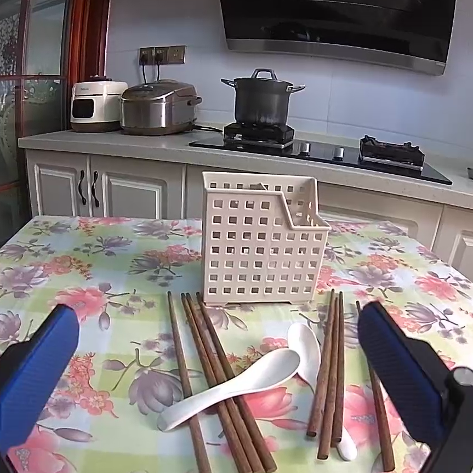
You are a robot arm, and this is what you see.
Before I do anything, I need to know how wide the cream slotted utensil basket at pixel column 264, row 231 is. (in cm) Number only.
14.5

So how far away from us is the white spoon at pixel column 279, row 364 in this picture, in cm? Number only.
29.4

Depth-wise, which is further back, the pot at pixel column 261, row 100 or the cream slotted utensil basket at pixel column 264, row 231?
pot

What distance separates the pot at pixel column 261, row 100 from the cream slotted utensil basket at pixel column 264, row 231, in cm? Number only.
80.7

